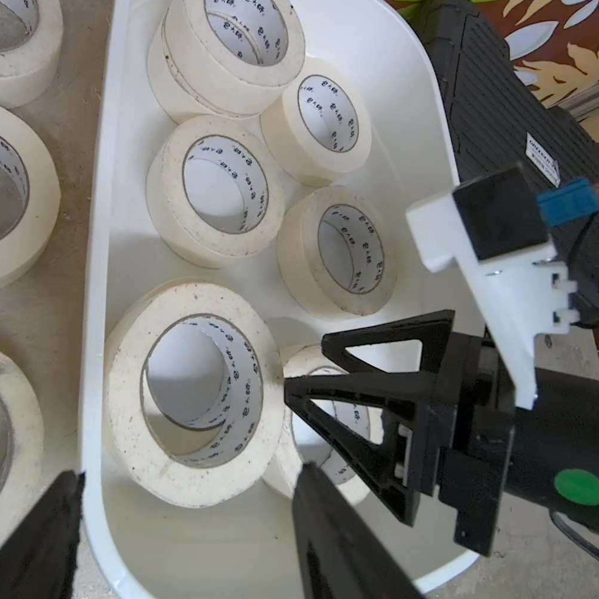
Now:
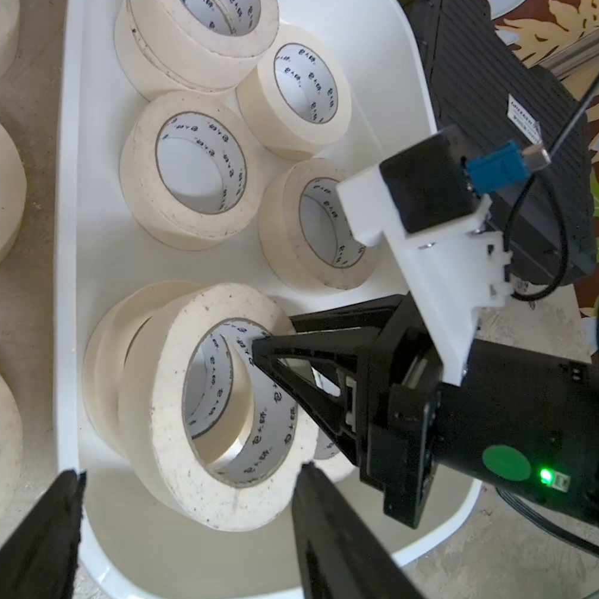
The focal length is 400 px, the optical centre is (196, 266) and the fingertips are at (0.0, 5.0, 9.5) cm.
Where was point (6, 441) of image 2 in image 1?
[28, 442]
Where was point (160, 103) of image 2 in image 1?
[189, 126]
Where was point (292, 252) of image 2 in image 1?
[310, 276]
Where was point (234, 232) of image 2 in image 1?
[254, 252]
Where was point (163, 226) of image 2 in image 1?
[186, 242]
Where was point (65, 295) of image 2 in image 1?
[96, 301]
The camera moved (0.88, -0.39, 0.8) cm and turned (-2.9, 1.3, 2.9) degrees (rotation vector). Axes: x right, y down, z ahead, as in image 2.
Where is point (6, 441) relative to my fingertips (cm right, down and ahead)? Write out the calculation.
Match in image 1: (28, 442)
Lens distortion: small
Corrected for the turn = (28, 442) rotated by (2.9, -1.3, -2.9) degrees = (29, 428)
Shift in x = 29 - 6 = 23 px
Pixels from centre = 29 - 196 = -167 px
Depth = (focal length · move right - pixels from centre · move ahead) / shift = (400 · 0.88 - (-167) · 0.8) / 23 = (352 - (-133.6)) / 23 = 485.6 / 23 = 21.1 cm
Right of the camera ≈ -10.0 cm
Down from the camera ≈ 8.6 cm
Offset = (right, down, depth) - fingertips = (-10.0, 8.6, 21.1) - (0.0, 5.0, 9.5) = (-10.0, 3.6, 11.6) cm
Between the fingers? no
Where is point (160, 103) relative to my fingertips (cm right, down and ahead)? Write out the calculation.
Match in image 1: (189, 126)
Lens distortion: small
Corrected for the turn = (189, 126) rotated by (2.9, -1.3, -2.9) degrees = (172, 103)
Shift in x = 172 - 160 = 12 px
Pixels from centre = 172 - 196 = -24 px
Depth = (focal length · move right - pixels from centre · move ahead) / shift = (400 · 0.88 - (-24) · 0.8) / 12 = (352 - (-19.2)) / 12 = 371.2 / 12 = 30.9 cm
Right of the camera ≈ -2.7 cm
Down from the camera ≈ -11.8 cm
Offset = (right, down, depth) - fingertips = (-2.7, -11.8, 30.9) - (0.0, 5.0, 9.5) = (-2.7, -16.8, 21.4) cm
Between the fingers? no
